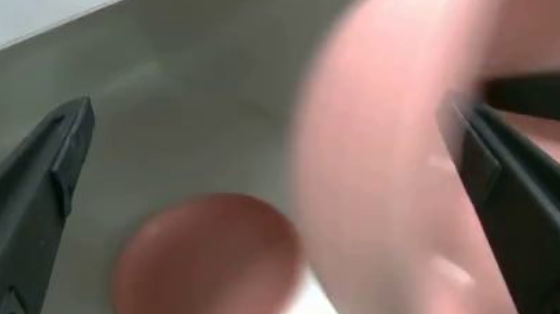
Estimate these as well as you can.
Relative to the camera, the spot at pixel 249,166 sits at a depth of 52.0 cm.
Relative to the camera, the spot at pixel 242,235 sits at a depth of 41.4 cm.
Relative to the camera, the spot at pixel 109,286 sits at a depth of 39.3 cm.
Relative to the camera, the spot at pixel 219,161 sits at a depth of 53.3 cm.
